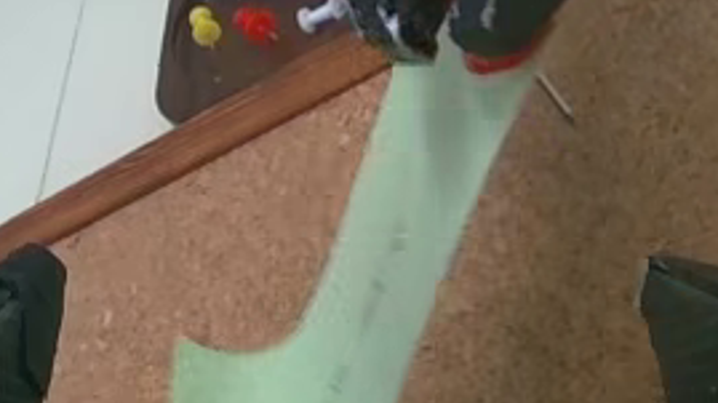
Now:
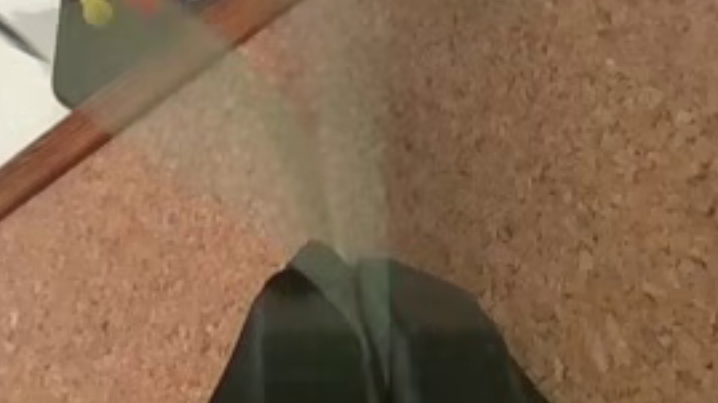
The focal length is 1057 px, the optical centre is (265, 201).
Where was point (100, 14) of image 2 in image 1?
[208, 34]
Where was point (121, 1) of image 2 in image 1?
[232, 24]
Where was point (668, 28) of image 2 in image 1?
out of view
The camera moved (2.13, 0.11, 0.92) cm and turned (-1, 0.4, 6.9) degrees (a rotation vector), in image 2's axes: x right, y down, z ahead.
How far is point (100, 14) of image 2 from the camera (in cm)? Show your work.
In image 1: (208, 34)
Lens distortion: small
Without the rotation = (208, 34) rotated by (1, -0.4, -6.9) degrees = (180, 24)
Shift in x = 180 - 100 = 80 px
Pixels from centre = 180 - 265 = -85 px
Depth = (focal length * move right - pixels from centre * move ahead) / shift = (1057 * 2.13 - (-85) * 0.92) / 80 = (2251.41 - (-78.2)) / 80 = 2329.61 / 80 = 29.1 cm
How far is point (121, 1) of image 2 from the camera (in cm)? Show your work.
In image 1: (232, 24)
Lens distortion: small
Without the rotation = (232, 24) rotated by (1, -0.4, -6.9) degrees = (202, 11)
Shift in x = 202 - 121 = 81 px
Pixels from centre = 202 - 265 = -63 px
Depth = (focal length * move right - pixels from centre * move ahead) / shift = (1057 * 2.13 - (-63) * 0.92) / 81 = (2251.41 - (-57.96)) / 81 = 2309.37 / 81 = 28.5 cm
